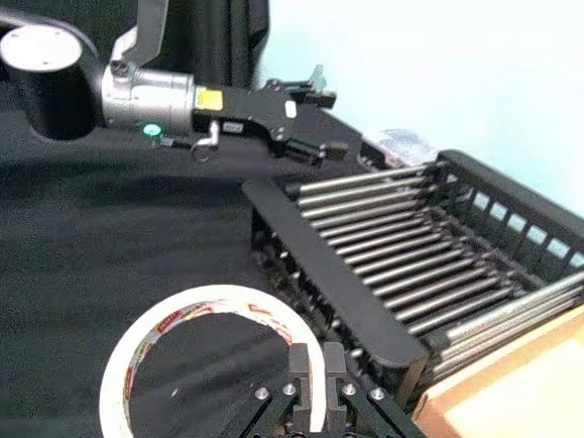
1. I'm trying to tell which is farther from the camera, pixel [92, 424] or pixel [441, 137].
Pixel [441, 137].
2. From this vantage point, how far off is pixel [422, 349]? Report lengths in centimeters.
21.5 centimeters.
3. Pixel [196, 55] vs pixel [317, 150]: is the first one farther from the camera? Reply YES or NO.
YES.
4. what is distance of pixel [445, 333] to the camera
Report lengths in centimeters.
23.6 centimeters.
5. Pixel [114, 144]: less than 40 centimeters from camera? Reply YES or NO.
NO.
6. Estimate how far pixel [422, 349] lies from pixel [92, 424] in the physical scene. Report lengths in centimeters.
21.3 centimeters.
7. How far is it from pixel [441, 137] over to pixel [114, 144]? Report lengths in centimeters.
49.0 centimeters.
